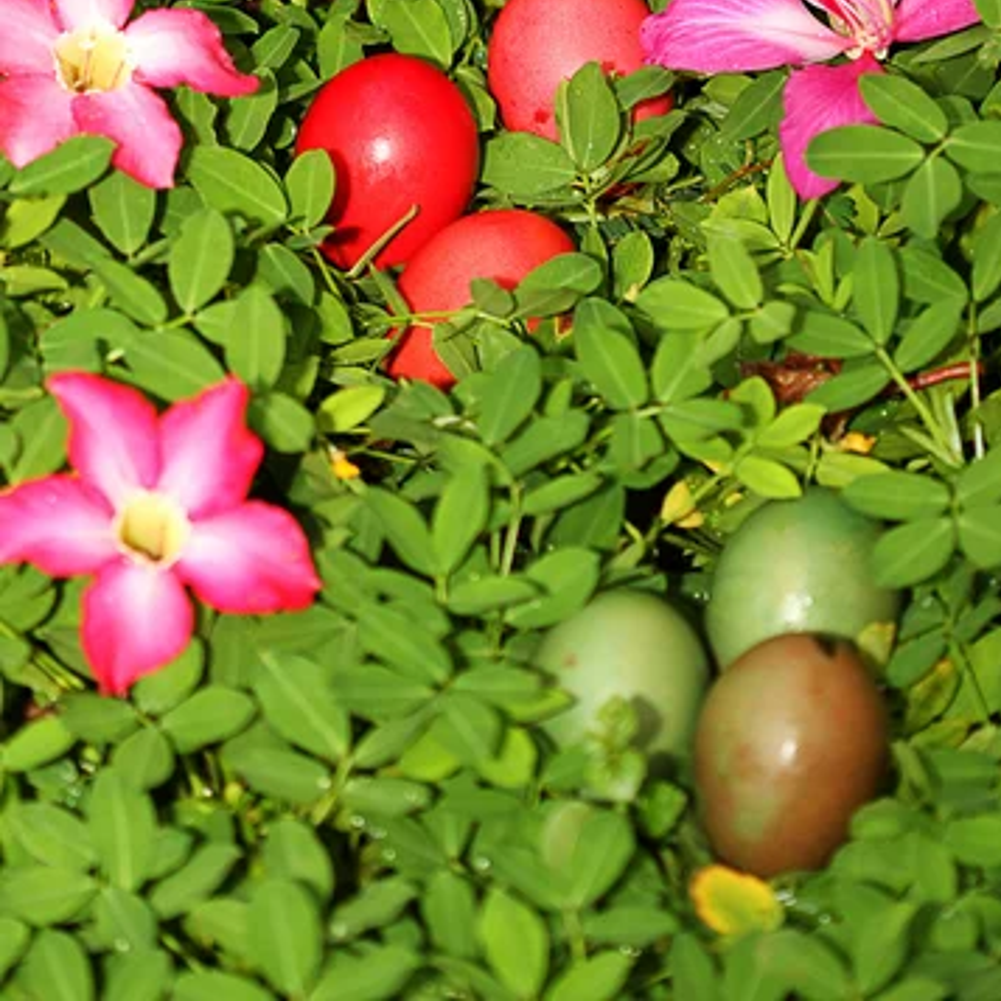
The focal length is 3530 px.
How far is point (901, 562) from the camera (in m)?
0.781
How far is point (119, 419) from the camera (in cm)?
77.8
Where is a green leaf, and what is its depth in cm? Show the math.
Location: (121, 831)
Endpoints: (107, 769), (135, 887)
Apparent size = sqrt((135 - 107)^2 + (887 - 769)^2) = 121 px
Actual size: about 2.6 cm
Distance = focal length * actual size / apparent size = 3530 * 2.6 / 121 = 75.9 cm
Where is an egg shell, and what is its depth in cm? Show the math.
Location: (789, 752)
Endpoints: (752, 870), (822, 637)
Apparent size = sqrt((822 - 752)^2 + (870 - 637)^2) = 243 px
Actual size: about 5.3 cm
Distance = focal length * actual size / apparent size = 3530 * 5.3 / 243 = 77.0 cm
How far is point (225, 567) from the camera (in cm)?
77.5
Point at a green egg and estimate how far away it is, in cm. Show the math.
Location: (797, 576)
Endpoints: (705, 615), (879, 534)
Apparent size = sqrt((879 - 705)^2 + (615 - 534)^2) = 192 px
Actual size: about 4.3 cm
Distance = focal length * actual size / apparent size = 3530 * 4.3 / 192 = 79.1 cm
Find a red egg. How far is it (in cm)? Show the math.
Location: (391, 155)
Endpoints: (388, 264), (396, 54)
Apparent size = sqrt((396 - 388)^2 + (264 - 54)^2) = 210 px
Actual size: about 5.3 cm
Distance = focal length * actual size / apparent size = 3530 * 5.3 / 210 = 89.1 cm
